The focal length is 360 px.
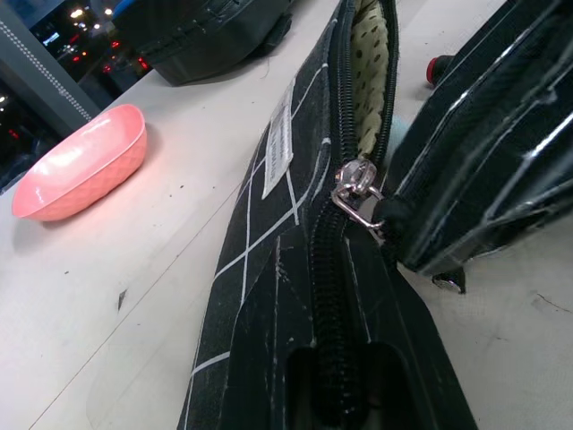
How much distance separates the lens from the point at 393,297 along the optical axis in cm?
6.3

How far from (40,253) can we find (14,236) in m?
0.080

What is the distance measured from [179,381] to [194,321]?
30mm

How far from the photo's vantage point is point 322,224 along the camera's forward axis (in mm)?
78

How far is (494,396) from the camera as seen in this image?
106 millimetres

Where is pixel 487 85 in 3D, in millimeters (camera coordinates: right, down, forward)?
(38, -24, 66)

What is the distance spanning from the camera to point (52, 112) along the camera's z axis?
723 mm

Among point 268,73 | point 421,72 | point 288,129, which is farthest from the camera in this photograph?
point 268,73

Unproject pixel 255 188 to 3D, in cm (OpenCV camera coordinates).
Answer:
(-1.4, -1.2, 16.7)

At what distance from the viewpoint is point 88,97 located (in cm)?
70.6

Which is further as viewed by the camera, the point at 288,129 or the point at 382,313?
the point at 288,129

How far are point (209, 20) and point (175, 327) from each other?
0.305 m

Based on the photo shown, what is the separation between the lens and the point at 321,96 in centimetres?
11.7

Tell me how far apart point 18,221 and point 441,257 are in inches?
17.97

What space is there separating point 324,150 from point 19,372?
238mm

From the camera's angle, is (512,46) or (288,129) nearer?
(512,46)

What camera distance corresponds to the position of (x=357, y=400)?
59 mm

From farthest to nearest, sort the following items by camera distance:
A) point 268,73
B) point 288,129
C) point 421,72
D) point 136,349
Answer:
1. point 268,73
2. point 421,72
3. point 136,349
4. point 288,129

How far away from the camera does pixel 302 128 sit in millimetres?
127

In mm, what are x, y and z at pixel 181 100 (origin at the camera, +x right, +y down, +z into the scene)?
(-127, -137, 429)

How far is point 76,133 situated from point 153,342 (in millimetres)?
309

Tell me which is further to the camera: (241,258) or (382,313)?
(241,258)

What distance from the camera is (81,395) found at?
0.589ft
